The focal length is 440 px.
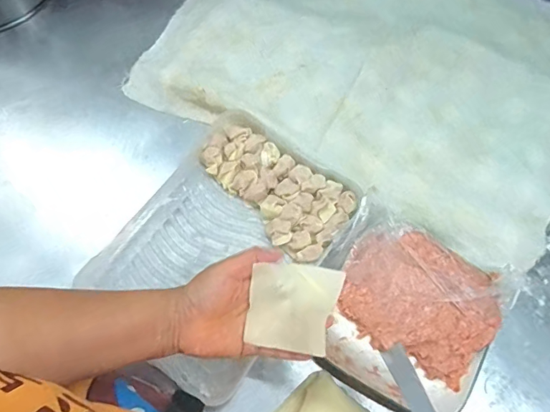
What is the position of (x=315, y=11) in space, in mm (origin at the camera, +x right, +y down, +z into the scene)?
(60, -291, 651)

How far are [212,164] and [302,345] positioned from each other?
0.280 m

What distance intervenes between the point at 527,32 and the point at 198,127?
0.498 meters

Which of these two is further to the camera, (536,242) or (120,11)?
(120,11)

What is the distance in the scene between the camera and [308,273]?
386 millimetres

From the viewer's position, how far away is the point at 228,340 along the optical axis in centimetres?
38.6

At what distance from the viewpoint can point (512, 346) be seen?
0.511 m

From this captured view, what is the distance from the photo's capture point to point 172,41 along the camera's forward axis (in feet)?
2.069

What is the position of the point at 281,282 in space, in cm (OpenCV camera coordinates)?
(0.6, 6.9, 38.9)

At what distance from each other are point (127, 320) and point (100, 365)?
0.039 metres

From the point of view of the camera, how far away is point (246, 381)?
487 mm

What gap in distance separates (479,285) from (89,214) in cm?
47.9

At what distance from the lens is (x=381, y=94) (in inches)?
23.06

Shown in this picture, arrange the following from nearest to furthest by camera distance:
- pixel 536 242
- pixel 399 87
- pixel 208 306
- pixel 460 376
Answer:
pixel 208 306 < pixel 460 376 < pixel 536 242 < pixel 399 87

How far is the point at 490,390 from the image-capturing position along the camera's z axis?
19.47 inches

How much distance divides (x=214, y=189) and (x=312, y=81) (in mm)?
199

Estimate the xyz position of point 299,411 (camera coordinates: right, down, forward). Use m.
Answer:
(0.026, 0.218, 0.462)

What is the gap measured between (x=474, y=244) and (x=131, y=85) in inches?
19.81

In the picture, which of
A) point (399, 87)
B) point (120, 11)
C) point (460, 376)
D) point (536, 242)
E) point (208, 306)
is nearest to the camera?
point (208, 306)

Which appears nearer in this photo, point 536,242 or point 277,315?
point 277,315

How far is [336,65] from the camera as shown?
0.600 meters

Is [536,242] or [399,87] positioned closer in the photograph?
[536,242]

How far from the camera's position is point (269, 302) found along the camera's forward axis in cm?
39.2
